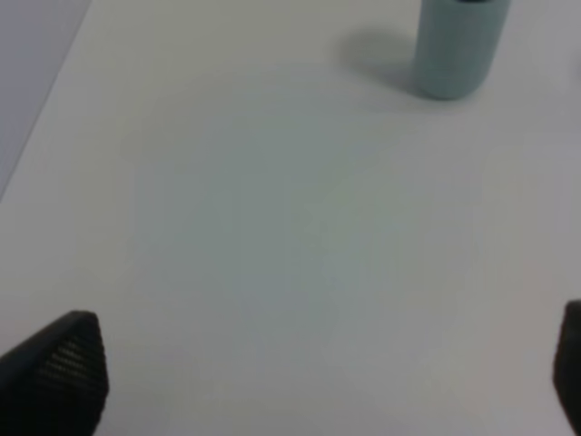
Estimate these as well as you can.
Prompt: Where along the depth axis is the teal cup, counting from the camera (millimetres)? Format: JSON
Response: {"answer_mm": 421}

